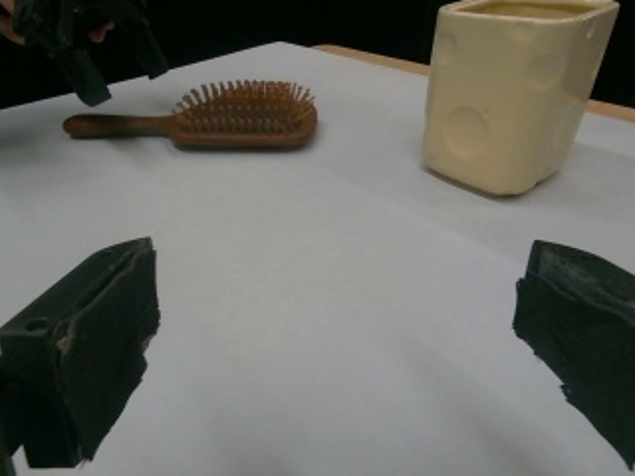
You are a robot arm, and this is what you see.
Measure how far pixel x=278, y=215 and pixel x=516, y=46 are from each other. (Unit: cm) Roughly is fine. 17 cm or so.
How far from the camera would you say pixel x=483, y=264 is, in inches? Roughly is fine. Roughly 10 in from the viewpoint.
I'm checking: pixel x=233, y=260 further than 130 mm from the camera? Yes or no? yes
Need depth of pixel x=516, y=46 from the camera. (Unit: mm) The depth is 236 mm.
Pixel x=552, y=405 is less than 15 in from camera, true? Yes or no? yes
